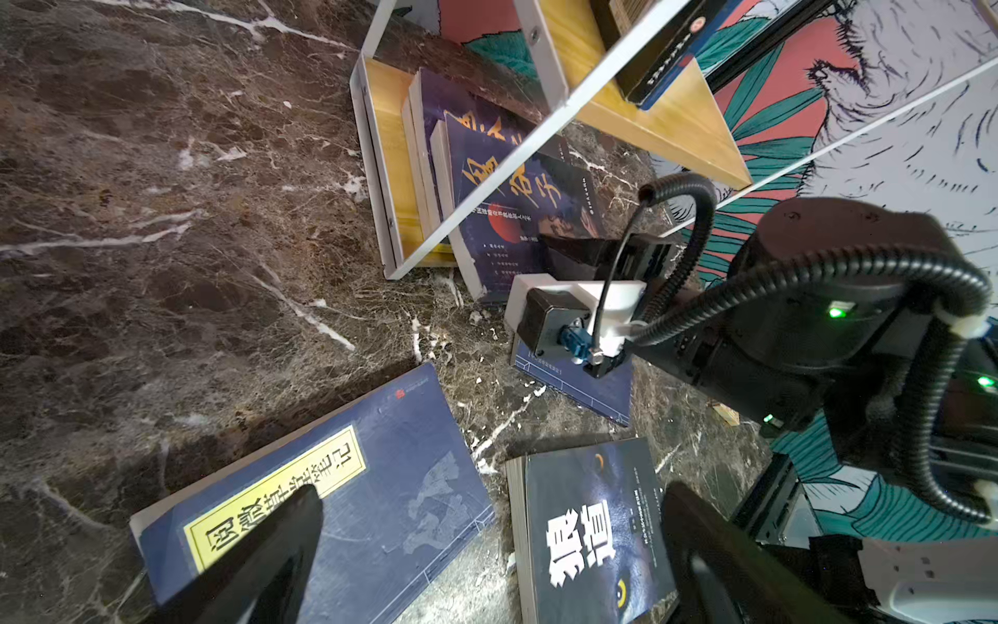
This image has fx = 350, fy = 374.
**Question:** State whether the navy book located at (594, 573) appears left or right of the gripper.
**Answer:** right

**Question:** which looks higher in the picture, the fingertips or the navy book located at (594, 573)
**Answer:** the fingertips

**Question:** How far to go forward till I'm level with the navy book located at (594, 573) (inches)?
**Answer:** 4.7

